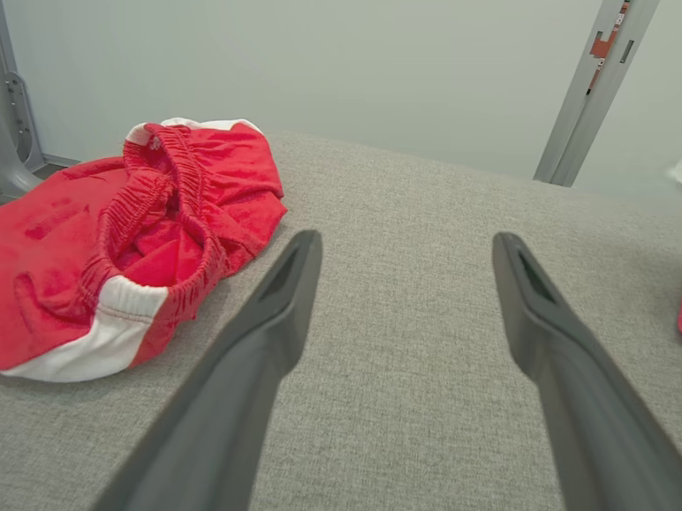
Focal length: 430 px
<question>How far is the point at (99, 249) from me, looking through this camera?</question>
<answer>19.5 centimetres</answer>
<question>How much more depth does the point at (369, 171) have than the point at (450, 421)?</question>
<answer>19.0 centimetres</answer>
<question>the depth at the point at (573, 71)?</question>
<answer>61.2 centimetres</answer>
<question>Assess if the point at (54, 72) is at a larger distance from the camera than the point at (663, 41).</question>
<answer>Yes</answer>
